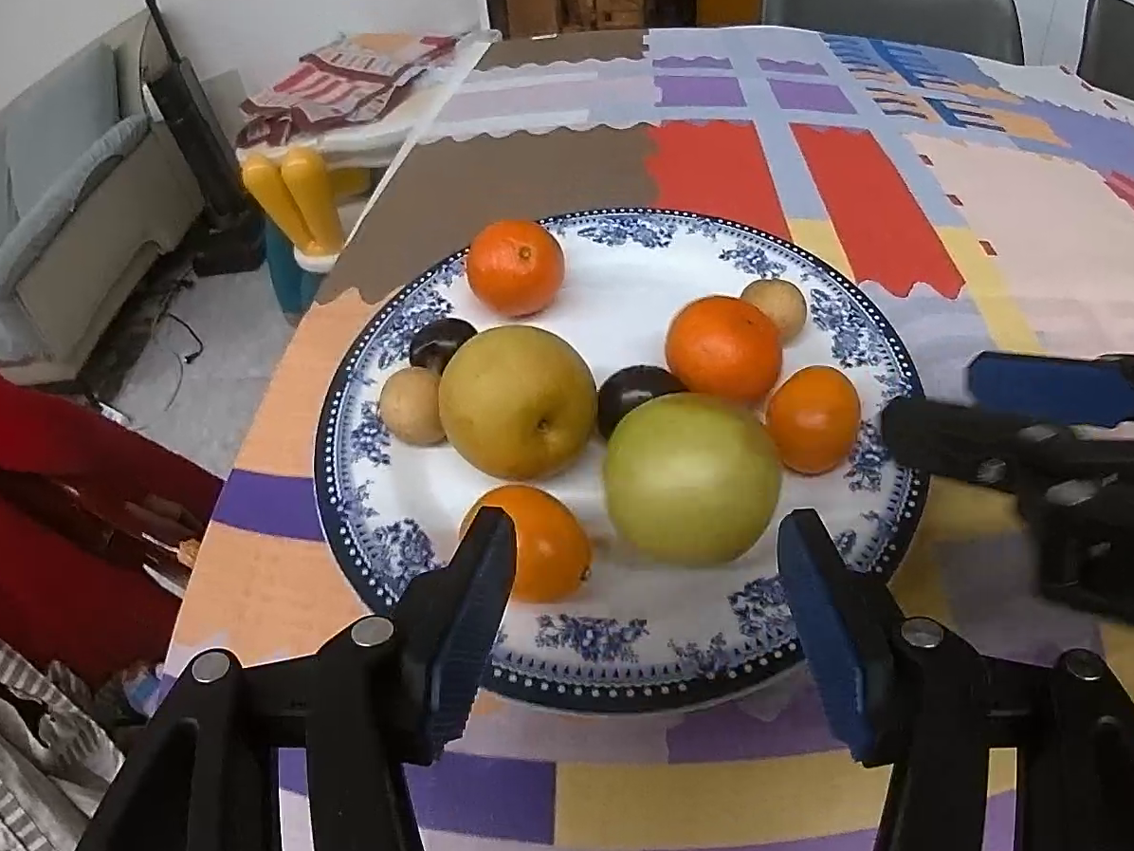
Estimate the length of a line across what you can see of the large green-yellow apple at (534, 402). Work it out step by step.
Real size ≈ 4.8 cm
Endpoints: (438, 402), (595, 402)
Size in pixels = 595 - 438 = 157 px
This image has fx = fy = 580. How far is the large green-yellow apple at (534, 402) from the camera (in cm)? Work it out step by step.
Depth = focal length × real size / size in pixels = 580 × 4.8 / 157 = 17.7 cm
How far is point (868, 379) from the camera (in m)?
0.204
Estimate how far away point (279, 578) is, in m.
0.163
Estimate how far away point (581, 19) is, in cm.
115.3
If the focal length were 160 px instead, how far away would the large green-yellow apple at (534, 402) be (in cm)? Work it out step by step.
Depth = focal length × real size / size in pixels = 160 × 4.8 / 157 = 4.9 cm
